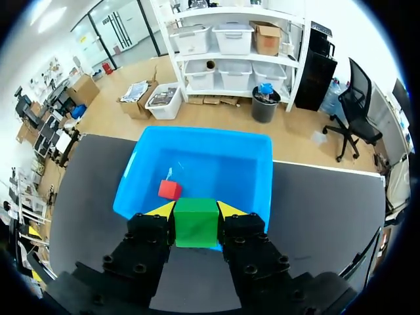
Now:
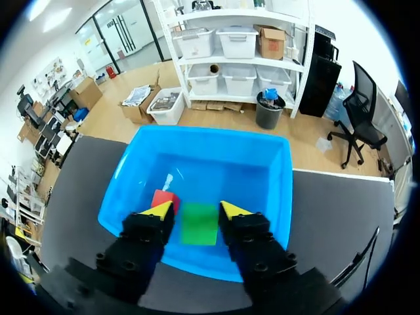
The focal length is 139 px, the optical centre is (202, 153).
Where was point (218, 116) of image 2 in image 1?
[214, 110]
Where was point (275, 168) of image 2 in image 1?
[262, 162]
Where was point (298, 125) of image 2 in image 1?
[294, 119]
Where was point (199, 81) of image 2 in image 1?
[195, 77]
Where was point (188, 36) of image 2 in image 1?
[185, 33]
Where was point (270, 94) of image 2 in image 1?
[265, 89]
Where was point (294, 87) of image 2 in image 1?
[289, 82]
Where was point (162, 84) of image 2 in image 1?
[159, 79]
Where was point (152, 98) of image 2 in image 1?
[150, 93]
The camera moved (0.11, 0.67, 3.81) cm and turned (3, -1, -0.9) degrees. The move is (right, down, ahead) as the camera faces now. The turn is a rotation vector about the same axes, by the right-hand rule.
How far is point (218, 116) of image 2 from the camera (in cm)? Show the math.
Same point in image 1: (214, 110)
Lens distortion: small
Corrected for the turn = (214, 110) rotated by (-3, 1, 0.9) degrees = (217, 118)
Parallax in y = 118 - 116 = 2 px, too small to triangulate
Depth by eye: about 130.1 cm
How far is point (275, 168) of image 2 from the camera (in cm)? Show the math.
Same point in image 1: (262, 162)
Lens distortion: too large to triangulate
Depth by eye: about 16.6 cm
